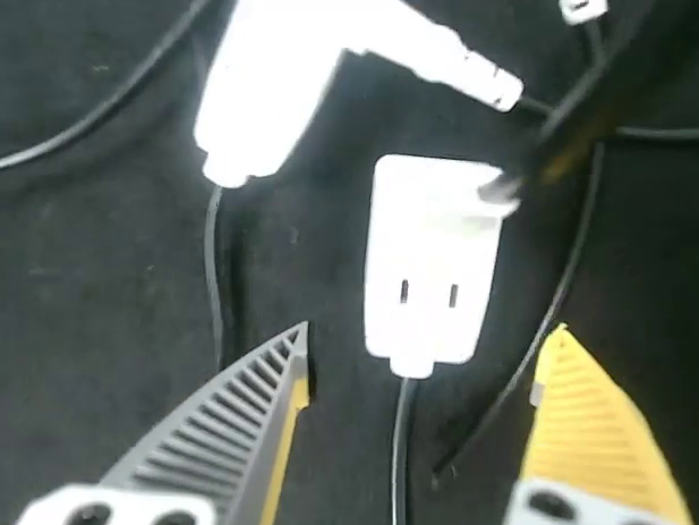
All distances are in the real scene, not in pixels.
Pixel [384, 494] and pixel [625, 200] are 11 centimeters apart.
In this image, the depth of pixel [625, 200] is roughly 14 centimeters.
The estimated depth of pixel [222, 350] from the camera is 15 centimeters.
The camera is separated from pixel [552, 196] by 14 centimeters.
Ranking pixel [384, 494] and pixel [407, 86] by depth, the farther comes out as pixel [384, 494].
Looking through the camera, pixel [148, 212] is about 14 centimeters away.
The camera is separated from pixel [374, 267] by 12 centimeters.
